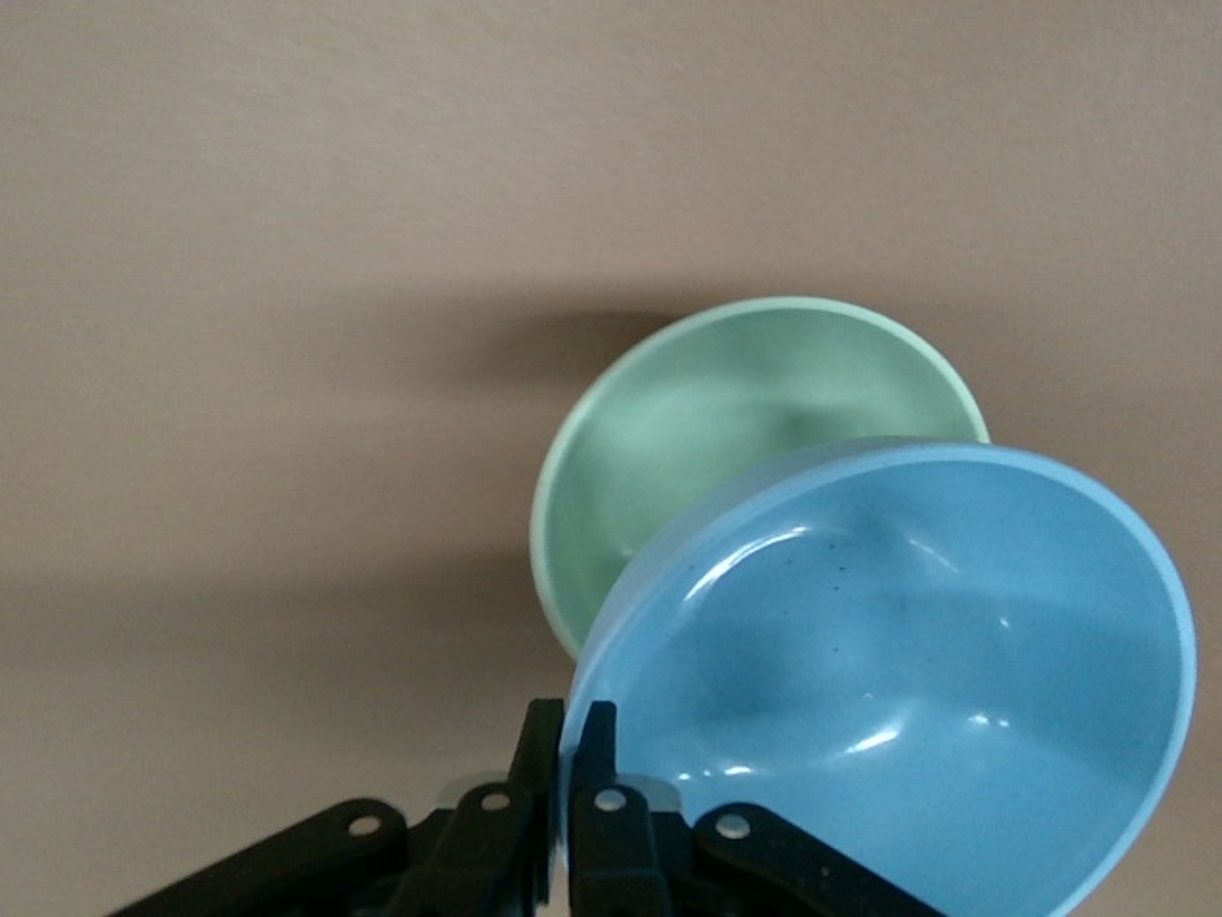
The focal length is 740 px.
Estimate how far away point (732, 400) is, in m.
0.24
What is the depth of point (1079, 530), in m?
0.15
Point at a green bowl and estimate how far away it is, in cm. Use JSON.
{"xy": [753, 381], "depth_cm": 23.5}
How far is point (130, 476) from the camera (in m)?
0.24
